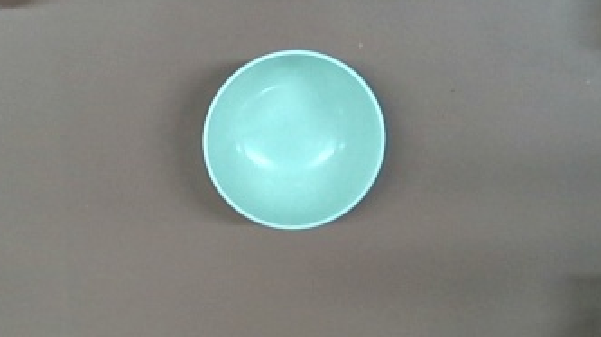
Can you tell how far the green bowl is from the camera?

56.7 cm.

Edge to edge, how wide is the green bowl?

Probably around 13.7 cm.

